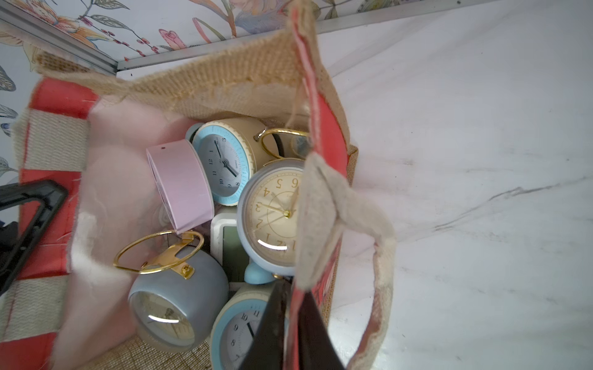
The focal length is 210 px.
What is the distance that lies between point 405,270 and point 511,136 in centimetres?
18.5

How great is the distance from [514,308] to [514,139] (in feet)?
0.555

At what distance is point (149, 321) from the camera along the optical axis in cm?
19.4

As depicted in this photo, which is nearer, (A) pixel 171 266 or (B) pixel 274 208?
(B) pixel 274 208

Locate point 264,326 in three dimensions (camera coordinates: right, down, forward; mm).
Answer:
(-9, 48, 72)

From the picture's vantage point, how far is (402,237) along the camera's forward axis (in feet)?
0.862

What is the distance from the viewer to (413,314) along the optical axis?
25.0cm

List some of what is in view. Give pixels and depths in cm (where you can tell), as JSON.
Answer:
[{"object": "gold handle", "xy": [186, 270], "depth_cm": 19.2}, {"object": "whitish strap handle", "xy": [382, 256]}]

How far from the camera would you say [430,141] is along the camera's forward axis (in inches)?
10.30

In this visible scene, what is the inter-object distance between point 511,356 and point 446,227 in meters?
0.129

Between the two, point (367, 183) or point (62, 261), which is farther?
point (367, 183)

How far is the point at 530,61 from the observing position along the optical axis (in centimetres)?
23.2

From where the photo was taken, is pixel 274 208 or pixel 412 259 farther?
pixel 412 259

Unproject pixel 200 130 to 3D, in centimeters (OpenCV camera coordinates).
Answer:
(-8.4, -4.1, 19.6)

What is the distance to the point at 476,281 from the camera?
231 mm

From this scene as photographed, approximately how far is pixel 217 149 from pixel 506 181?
12.30 inches

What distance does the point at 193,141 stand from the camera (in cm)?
20.2

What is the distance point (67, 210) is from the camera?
171mm
